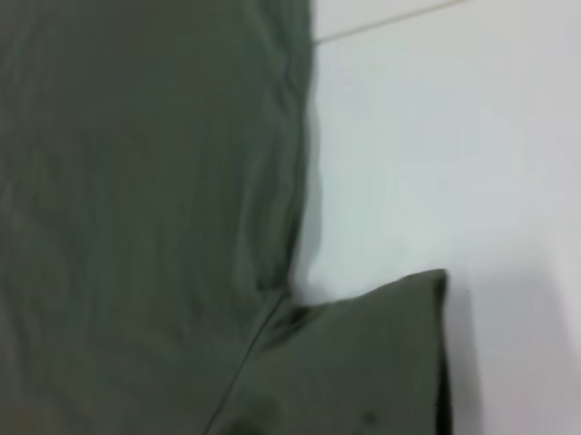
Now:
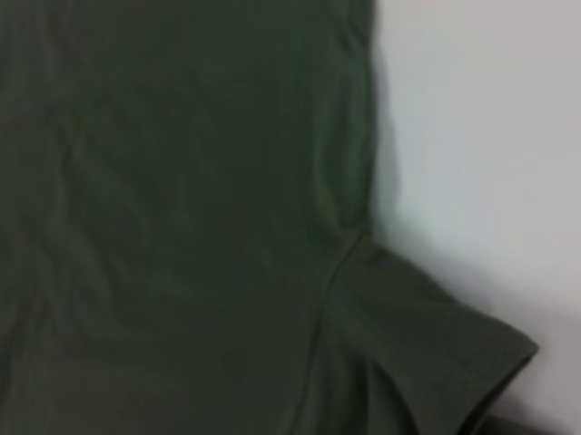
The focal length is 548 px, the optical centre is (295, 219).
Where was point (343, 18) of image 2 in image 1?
[280, 74]
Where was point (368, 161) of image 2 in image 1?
[293, 221]
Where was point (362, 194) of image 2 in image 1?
[285, 255]
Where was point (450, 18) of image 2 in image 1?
[384, 80]
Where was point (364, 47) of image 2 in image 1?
[298, 104]
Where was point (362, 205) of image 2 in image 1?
[284, 267]
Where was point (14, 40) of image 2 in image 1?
out of view
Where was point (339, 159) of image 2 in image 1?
[264, 217]
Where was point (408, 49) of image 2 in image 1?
[342, 108]
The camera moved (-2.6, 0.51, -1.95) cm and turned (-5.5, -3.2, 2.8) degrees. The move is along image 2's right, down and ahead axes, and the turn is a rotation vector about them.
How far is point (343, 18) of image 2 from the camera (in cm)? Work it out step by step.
Match in image 1: (280, 74)
Lens distortion: small
Without the rotation = (280, 74) rotated by (5.5, 3.2, -2.8) degrees = (302, 16)
Parallax in x = 302 - 343 = -41 px
Pixels from centre = 302 - 295 = 7 px
Depth = (focal length * move right - pixels from centre * move ahead) / parallax = (548 * (-2.6) - 7 * (-1.95)) / (-41) = (-1424.8 - (-13.65)) / (-41) = -1411.15 / (-41) = 34.4 cm
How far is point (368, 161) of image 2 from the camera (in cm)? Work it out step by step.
Match in image 1: (293, 221)
Lens distortion: small
Without the rotation = (293, 221) rotated by (5.5, 3.2, -2.8) degrees = (323, 168)
Parallax in x = 323 - 368 = -45 px
Pixels from centre = 323 - 295 = 28 px
Depth = (focal length * move right - pixels from centre * move ahead) / parallax = (548 * (-2.6) - 28 * (-1.95)) / (-45) = (-1424.8 - (-54.6)) / (-45) = -1370.2 / (-45) = 30.4 cm
